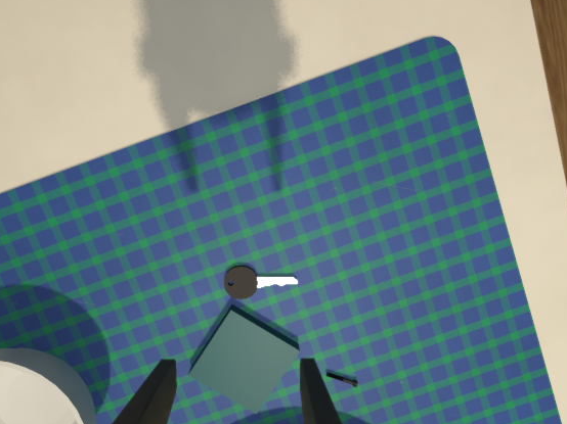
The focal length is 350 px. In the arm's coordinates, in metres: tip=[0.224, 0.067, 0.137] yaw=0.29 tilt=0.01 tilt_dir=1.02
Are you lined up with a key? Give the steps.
Key: pixel (251, 281)
Spot straight below the gripper: (248, 278)
Offset right in the image: about 0.002 m
Offset up in the image: about -0.002 m
Image right, in the arm's axes = (cos(yaw), sin(yaw)) = (cos(0.29), sin(0.29)) = (0.958, 0.286)
Image up, in the arm's axes = (-sin(yaw), cos(yaw)) = (-0.286, 0.958)
Move = offset right * image right + offset up * image up = 0.002 * (0.958, 0.286) + (-0.002) * (-0.286, 0.958) = (0.002, -0.001) m
New position = tip + move = (0.224, 0.067) + (0.002, -0.001) = (0.226, 0.066) m
Distance to move = sqrt(0.002^2 + (-0.001)^2) = 0.002 m
Lined up (within 0.02 m)? 0.002 < 0.02, so yes
